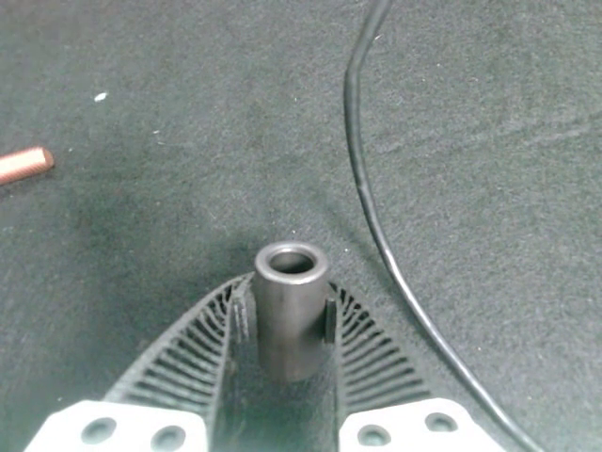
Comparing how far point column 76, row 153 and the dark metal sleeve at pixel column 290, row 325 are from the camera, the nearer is the dark metal sleeve at pixel column 290, row 325.
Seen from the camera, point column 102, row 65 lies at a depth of 0.194 m.
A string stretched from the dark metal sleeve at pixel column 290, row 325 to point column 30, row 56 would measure 0.189 m.
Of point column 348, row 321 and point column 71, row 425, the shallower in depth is point column 71, row 425.
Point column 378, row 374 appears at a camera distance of 0.088 m.
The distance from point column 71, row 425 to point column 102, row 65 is 0.171 m.
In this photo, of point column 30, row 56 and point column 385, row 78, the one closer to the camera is point column 385, row 78.
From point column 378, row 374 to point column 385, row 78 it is 0.127 m.
